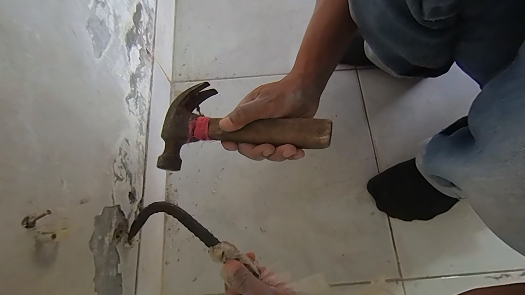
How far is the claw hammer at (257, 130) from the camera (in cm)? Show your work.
Edges: (158, 157), (331, 131)
True size across the line of sight ≈ 21.3 cm
Size in pixels = √((331 − 158)² + (157 − 131)²) = 175 px
Focal length ≈ 240 px
Depth = focal length × true size / size in pixels = 240 × 21.3 / 175 = 29.2 cm
